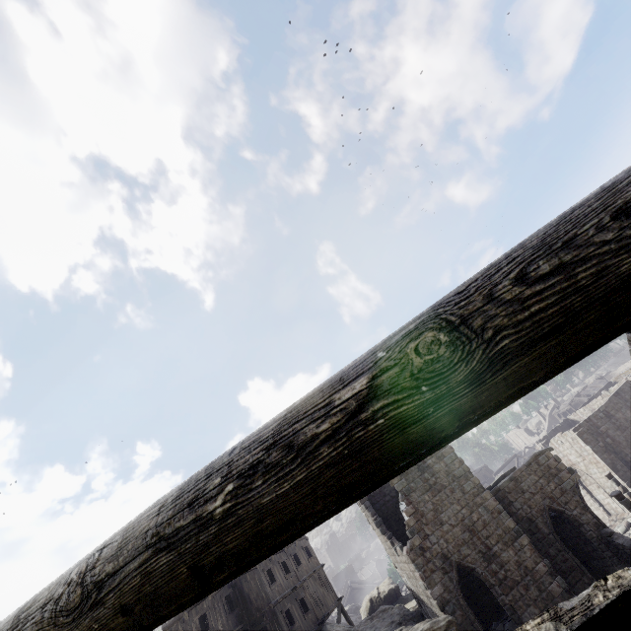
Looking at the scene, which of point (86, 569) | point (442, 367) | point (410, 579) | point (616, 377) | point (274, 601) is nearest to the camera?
point (442, 367)

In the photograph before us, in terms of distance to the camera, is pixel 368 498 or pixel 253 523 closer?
pixel 253 523

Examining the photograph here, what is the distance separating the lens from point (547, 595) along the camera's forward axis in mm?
15586

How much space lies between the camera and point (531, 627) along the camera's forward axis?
2.63 metres

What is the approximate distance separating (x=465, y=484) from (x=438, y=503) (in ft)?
6.77

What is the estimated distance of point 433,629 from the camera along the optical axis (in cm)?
1401

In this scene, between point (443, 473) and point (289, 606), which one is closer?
point (443, 473)

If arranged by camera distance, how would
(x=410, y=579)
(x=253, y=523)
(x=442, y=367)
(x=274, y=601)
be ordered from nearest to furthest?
(x=442, y=367) → (x=253, y=523) → (x=410, y=579) → (x=274, y=601)

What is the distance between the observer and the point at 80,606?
1.38 meters

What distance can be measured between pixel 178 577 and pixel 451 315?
4.77 ft

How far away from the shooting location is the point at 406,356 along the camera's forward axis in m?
1.10

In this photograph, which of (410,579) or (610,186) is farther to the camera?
(410,579)

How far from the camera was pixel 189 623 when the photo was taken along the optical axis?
2131 centimetres

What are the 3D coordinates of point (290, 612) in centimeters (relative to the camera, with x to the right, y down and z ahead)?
(-180, 2129, 2259)

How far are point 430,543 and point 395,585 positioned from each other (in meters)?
17.6

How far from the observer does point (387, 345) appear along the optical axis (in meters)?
1.18

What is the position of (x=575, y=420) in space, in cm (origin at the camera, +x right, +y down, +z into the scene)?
(3139, 1269, 3812)

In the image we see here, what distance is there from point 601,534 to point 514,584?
21.8 feet

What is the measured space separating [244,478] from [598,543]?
26.0 m

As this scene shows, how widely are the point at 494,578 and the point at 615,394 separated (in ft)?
82.7

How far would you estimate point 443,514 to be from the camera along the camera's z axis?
17.8 m

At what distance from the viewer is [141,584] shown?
4.18 feet

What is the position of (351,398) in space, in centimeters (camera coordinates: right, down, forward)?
(13, 30, 114)
